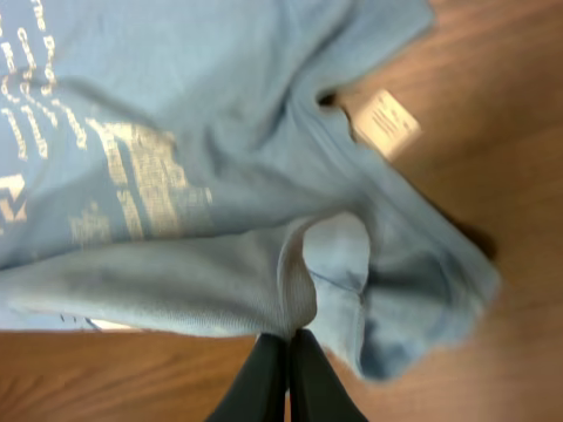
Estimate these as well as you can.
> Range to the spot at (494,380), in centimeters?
21 cm
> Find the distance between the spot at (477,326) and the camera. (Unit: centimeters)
21 cm
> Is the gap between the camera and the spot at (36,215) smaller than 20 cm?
nope
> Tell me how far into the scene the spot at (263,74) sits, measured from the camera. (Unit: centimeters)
21 cm
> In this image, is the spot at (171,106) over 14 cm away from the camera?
yep
